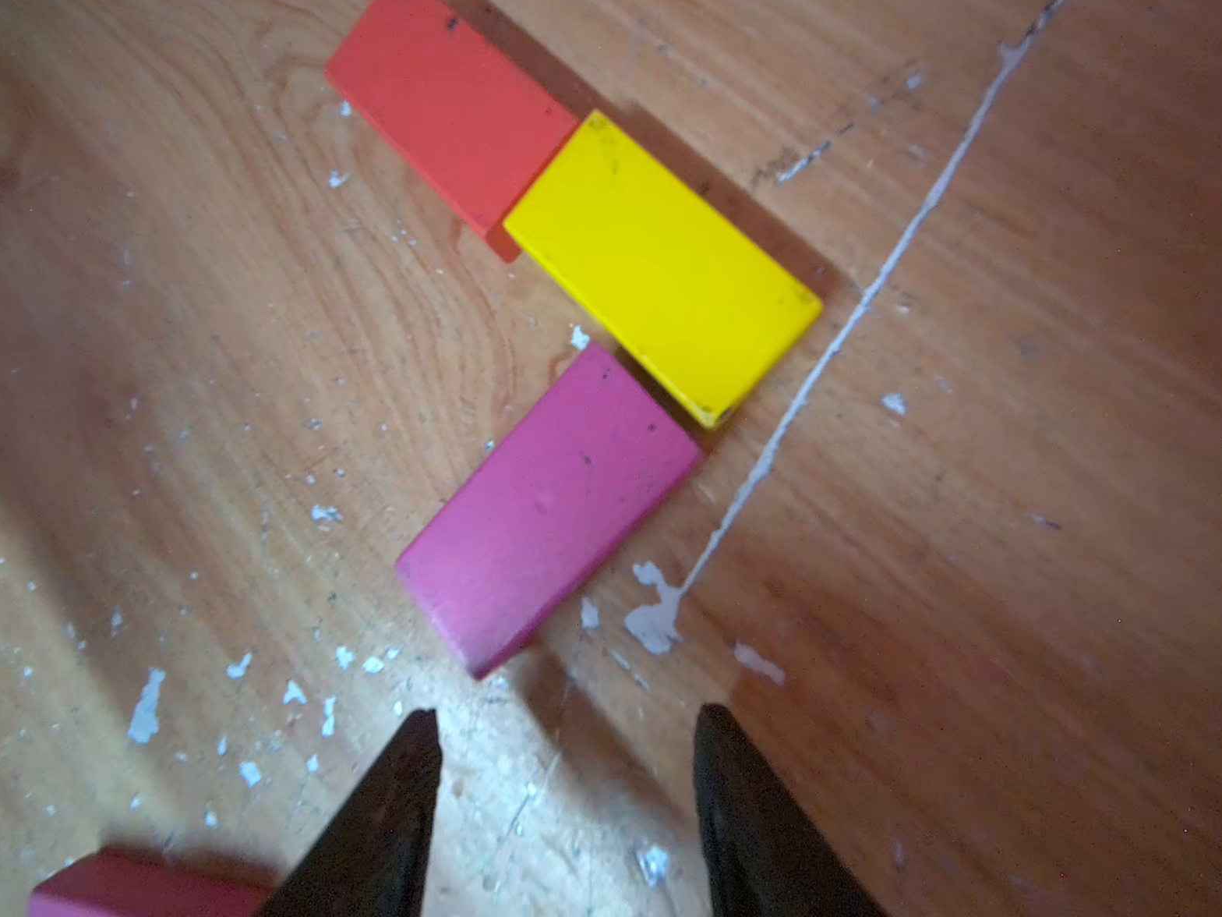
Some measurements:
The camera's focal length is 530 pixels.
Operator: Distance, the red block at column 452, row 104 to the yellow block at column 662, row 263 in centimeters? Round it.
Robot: 6
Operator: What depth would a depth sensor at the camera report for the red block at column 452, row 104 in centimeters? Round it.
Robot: 12
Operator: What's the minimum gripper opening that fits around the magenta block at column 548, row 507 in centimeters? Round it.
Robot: 3
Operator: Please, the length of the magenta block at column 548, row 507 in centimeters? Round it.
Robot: 6
